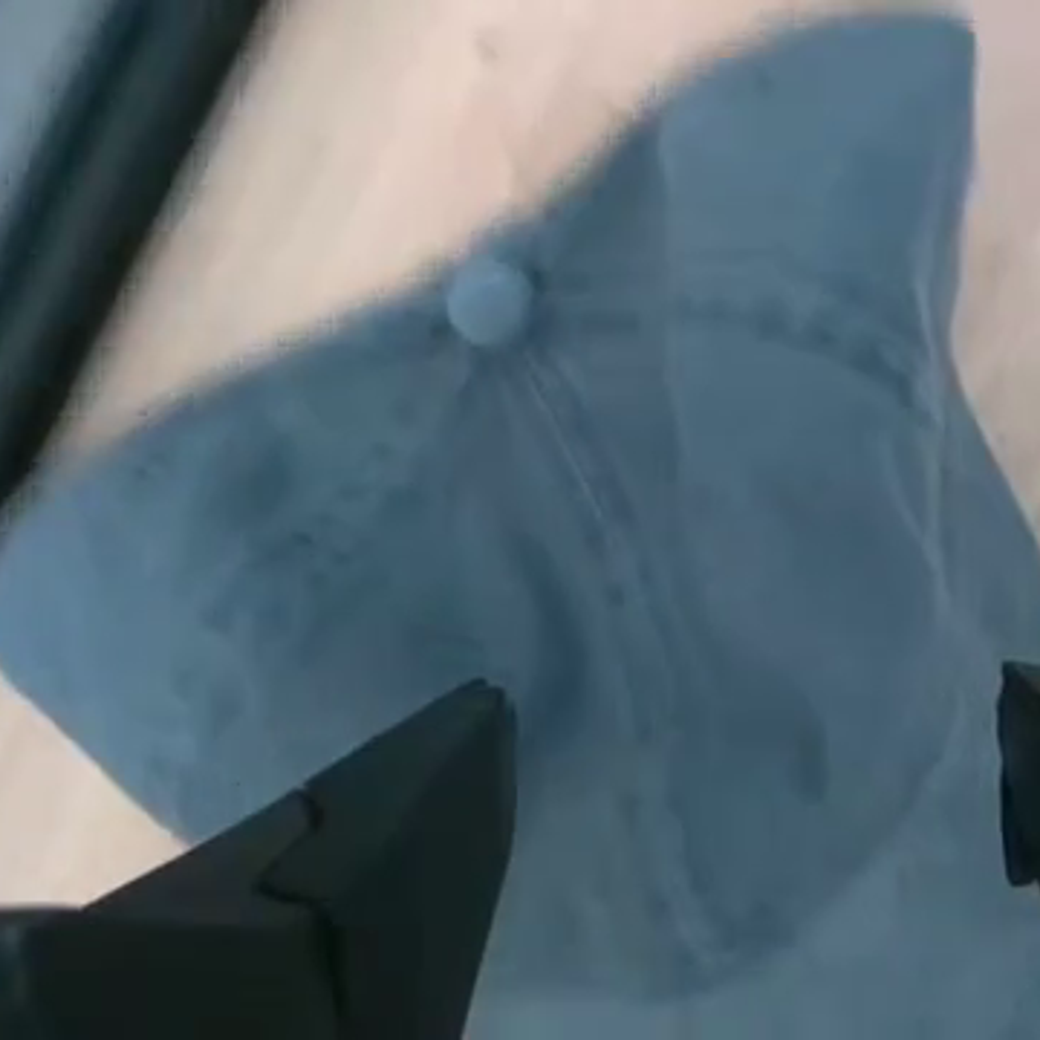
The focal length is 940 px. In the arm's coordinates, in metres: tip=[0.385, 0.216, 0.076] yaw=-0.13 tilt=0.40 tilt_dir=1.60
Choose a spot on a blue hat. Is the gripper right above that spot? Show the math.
Blue hat: pixel (599, 608)
Going straight down, the gripper lands at: (745, 661)
Gap right in the picture ≈ -0.023 m
Gap up in the picture ≈ 0.009 m
Picture right, in the arm's axes = (cos(yaw), sin(yaw)) = (cos(-0.13), sin(-0.13)) = (0.992, -0.130)
Picture up, in the arm's axes = (-sin(yaw), cos(yaw)) = (0.130, 0.992)
Move = gap right * picture right + gap up * picture up = -0.023 * (0.992, -0.130) + 0.009 * (0.130, 0.992) = (-0.022, 0.012) m
Goal = tip + move = (0.385, 0.216) + (-0.022, 0.012) = (0.363, 0.228) m
Distance to move = sqrt((-0.022)^2 + 0.012^2) = 0.025 m
Lined up (within 0.02 m)? 0.025 >= 0.02, so no
